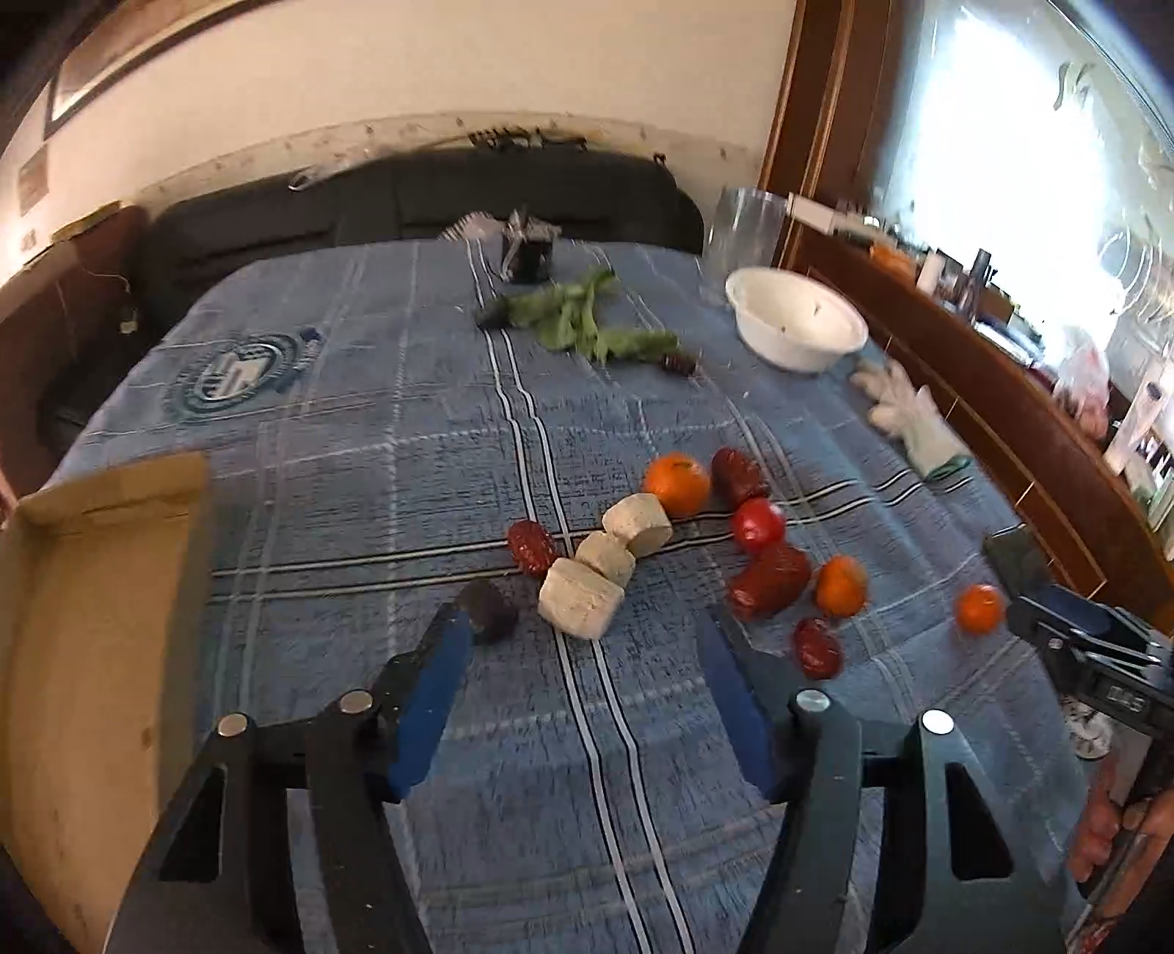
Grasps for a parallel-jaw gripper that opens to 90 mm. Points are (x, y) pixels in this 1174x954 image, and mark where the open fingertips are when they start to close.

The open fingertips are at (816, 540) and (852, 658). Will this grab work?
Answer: Yes

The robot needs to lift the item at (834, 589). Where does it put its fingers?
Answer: [[820, 561], [848, 632]]

